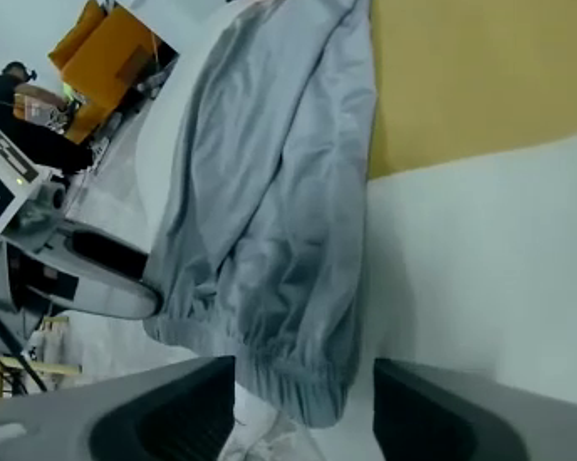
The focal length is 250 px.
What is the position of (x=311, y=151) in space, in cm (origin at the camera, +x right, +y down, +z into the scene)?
(1.1, -3.8, 12.0)

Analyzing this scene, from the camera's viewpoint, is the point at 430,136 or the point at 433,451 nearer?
the point at 433,451

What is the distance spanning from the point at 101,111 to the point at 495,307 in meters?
1.99

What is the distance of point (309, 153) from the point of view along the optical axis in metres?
0.12

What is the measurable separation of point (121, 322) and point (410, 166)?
0.84m

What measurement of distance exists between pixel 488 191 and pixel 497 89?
5.3 centimetres

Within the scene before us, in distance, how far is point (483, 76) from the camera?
0.09m

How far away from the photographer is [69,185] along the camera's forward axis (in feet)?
7.80

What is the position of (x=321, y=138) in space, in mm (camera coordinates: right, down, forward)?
(16, -45, 120)

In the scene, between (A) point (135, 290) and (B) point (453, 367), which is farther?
(A) point (135, 290)

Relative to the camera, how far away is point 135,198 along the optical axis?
914 mm

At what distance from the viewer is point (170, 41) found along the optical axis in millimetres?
1184

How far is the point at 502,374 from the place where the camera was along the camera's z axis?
0.236ft

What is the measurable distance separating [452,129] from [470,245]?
2.12 inches

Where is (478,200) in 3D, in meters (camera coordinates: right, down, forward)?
(0.079, -0.013, 0.090)

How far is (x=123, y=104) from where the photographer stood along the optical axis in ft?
4.53

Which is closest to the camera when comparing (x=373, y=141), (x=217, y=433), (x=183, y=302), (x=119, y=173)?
(x=217, y=433)

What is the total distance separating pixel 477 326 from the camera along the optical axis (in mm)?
83

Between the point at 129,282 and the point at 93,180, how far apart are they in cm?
197.3

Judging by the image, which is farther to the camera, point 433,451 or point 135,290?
point 135,290

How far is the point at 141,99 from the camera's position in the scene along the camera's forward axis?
1.52 m

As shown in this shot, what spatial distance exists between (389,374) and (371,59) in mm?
159

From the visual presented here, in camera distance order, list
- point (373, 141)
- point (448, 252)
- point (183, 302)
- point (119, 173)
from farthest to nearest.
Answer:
point (119, 173)
point (183, 302)
point (373, 141)
point (448, 252)
